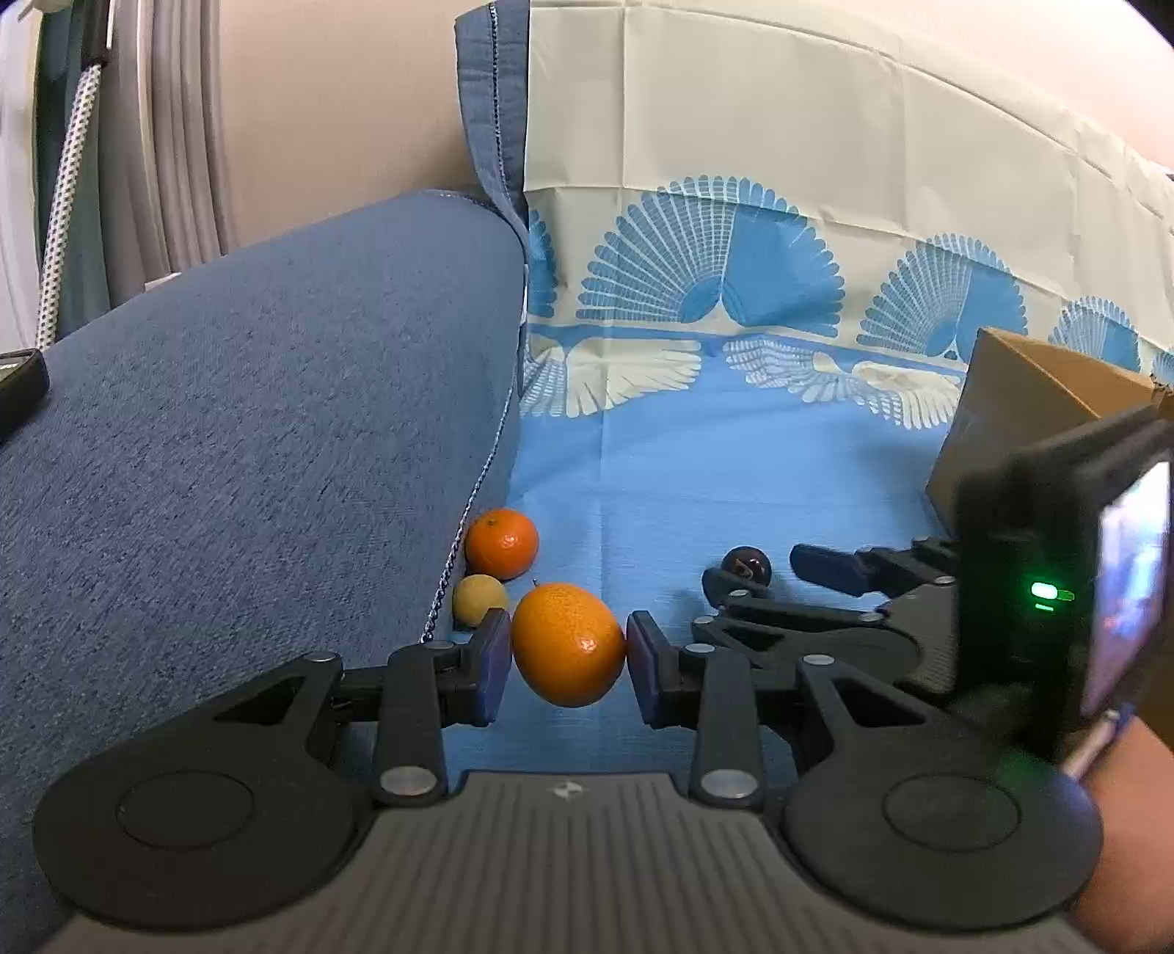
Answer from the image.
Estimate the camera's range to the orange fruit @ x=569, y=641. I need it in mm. 136
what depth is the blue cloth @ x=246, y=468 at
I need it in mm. 113
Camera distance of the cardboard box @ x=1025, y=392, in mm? 235
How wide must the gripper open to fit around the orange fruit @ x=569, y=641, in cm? 3.4
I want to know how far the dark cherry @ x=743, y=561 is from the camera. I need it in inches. 10.5
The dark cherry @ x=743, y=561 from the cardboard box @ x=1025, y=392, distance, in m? 0.204
